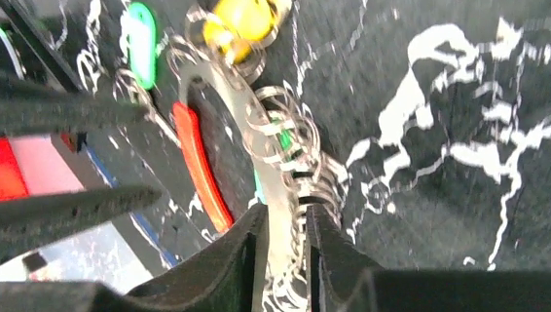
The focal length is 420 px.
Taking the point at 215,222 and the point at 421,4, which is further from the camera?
the point at 215,222

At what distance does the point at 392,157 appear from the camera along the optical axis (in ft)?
0.527

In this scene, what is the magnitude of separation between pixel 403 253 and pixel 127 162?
24.1 centimetres

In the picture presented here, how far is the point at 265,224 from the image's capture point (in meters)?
0.145

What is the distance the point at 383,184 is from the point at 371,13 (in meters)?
0.067

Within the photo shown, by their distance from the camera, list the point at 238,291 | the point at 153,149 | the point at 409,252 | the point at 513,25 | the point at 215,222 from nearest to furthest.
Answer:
the point at 238,291 < the point at 513,25 < the point at 409,252 < the point at 215,222 < the point at 153,149

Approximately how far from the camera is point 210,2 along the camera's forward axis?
20.0 cm

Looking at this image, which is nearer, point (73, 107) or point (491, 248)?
point (73, 107)

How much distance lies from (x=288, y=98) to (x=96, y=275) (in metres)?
0.452

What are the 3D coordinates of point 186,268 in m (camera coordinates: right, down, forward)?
(-0.018, 0.023, 0.088)

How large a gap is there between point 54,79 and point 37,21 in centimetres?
4.6

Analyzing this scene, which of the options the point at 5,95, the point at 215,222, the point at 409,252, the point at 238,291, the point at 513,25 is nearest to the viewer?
the point at 238,291

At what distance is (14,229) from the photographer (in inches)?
4.60

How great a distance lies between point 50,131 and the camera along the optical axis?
11.9 cm

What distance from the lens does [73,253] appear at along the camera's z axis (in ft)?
1.900

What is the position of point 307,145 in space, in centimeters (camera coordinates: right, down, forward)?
(1.4, -0.4, 18.8)

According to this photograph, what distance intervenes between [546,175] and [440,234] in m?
0.047

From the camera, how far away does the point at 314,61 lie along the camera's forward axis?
17.0cm

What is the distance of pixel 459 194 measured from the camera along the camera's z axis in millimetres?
146

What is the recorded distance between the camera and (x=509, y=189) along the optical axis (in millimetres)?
133

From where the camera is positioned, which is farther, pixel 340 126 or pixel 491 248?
pixel 340 126

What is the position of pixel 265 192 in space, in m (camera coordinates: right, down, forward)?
(-0.005, 0.019, 0.215)

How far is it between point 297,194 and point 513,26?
4.56 inches
